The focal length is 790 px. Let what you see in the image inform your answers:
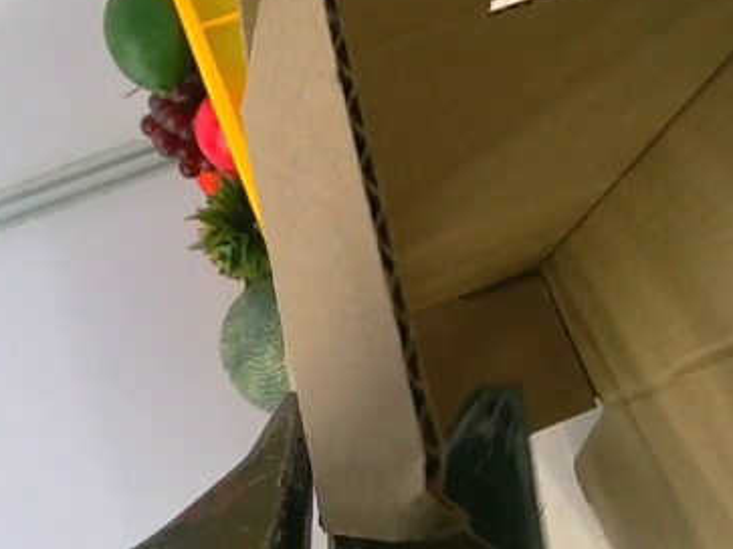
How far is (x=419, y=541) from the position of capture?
78 millimetres

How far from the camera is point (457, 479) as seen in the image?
0.723 feet

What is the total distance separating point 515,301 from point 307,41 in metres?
0.20

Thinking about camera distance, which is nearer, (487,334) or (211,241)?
(487,334)

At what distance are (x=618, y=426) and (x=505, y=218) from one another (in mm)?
92

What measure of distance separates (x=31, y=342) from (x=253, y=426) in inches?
10.11

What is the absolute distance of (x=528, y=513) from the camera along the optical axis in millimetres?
216

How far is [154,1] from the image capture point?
581 millimetres

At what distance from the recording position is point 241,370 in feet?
1.99

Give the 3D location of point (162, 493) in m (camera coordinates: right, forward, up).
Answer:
(-0.201, 0.767, -0.216)

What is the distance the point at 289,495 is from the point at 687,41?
0.324ft

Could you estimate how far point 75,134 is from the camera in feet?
2.75

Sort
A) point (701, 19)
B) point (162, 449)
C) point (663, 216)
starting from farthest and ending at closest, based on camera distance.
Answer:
point (162, 449)
point (663, 216)
point (701, 19)

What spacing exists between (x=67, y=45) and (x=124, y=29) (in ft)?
0.59

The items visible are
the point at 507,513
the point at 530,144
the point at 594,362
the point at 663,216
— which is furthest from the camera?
the point at 594,362

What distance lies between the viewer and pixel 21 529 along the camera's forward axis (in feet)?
2.47

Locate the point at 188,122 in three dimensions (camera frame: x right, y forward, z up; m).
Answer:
(-0.141, 0.629, 0.121)

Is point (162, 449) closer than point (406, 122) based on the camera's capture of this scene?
No

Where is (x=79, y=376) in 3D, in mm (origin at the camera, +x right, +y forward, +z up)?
(-299, 811, -106)

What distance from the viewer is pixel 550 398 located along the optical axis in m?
0.26

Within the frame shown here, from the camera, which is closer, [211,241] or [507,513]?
[507,513]

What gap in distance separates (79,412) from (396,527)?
787 mm

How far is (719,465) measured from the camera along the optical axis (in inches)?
7.90
